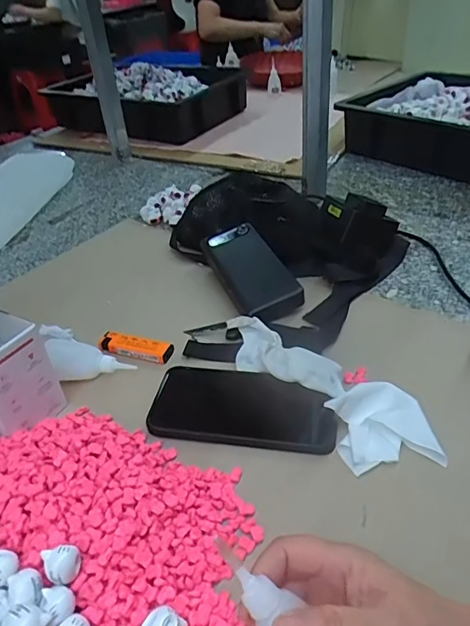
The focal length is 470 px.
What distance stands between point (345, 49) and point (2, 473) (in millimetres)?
1664

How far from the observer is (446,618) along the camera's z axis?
0.751 feet

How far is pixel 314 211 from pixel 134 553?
436 millimetres

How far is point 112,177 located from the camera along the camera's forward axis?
94.7 cm

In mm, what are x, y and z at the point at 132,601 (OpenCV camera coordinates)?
(-64, 181, 296)

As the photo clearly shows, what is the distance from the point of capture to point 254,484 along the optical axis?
17.45 inches

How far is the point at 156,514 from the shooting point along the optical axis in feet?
1.08

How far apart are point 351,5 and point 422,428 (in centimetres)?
144.1

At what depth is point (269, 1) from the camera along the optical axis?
6.752 feet

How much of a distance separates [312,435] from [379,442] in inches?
2.12

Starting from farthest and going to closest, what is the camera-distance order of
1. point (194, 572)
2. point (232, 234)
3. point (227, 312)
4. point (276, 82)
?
point (276, 82)
point (232, 234)
point (227, 312)
point (194, 572)

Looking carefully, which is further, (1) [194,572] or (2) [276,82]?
(2) [276,82]

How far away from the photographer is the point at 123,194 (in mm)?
869

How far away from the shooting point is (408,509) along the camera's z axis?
421 mm

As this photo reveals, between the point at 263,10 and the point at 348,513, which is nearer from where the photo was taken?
the point at 348,513

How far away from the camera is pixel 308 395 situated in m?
0.42

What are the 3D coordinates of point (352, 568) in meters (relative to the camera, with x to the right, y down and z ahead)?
(0.061, 0.132, 0.244)

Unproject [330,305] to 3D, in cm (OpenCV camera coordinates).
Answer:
(10.8, -0.8, 53.8)

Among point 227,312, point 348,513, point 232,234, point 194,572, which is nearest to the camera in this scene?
point 194,572

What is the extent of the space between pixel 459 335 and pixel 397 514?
18.7 centimetres

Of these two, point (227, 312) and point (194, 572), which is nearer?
point (194, 572)

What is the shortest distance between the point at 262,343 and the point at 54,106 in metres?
1.19

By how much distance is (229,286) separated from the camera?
0.56m
